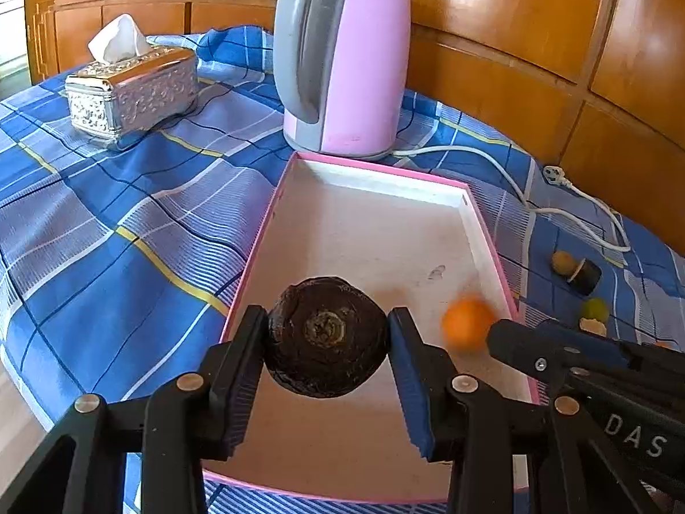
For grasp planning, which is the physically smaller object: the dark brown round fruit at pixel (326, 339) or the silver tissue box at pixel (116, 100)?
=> the dark brown round fruit
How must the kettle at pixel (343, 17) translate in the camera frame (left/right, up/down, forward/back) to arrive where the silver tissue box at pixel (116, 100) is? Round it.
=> left: 26 centimetres / down: 6 centimetres / forward: 4 centimetres
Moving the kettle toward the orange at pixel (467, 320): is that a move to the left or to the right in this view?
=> right
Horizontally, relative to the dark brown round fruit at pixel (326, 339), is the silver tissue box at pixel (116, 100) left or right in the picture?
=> left
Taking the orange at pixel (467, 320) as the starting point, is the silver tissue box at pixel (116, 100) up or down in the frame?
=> up
